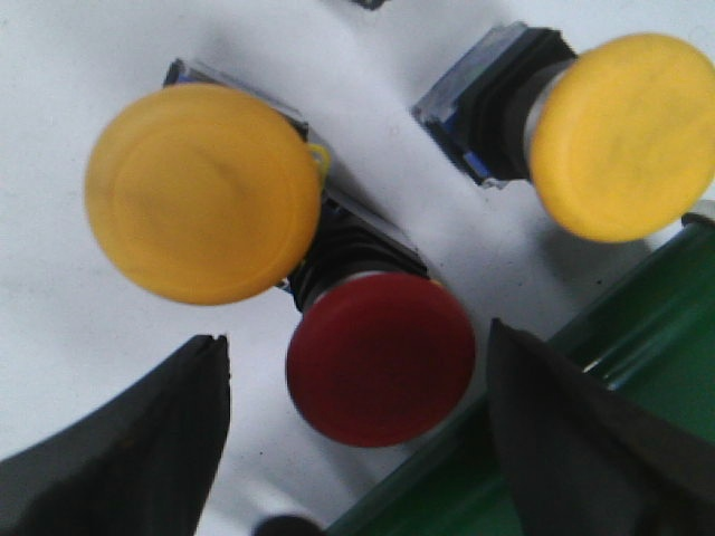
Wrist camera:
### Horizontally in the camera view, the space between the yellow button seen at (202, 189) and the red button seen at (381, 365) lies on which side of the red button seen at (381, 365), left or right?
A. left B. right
A

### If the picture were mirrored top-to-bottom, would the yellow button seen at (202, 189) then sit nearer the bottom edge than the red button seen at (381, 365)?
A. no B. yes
B

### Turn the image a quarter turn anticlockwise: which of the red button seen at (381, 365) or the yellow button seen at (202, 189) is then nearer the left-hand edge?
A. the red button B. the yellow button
B

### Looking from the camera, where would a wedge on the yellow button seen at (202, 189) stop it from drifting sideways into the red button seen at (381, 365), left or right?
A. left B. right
B

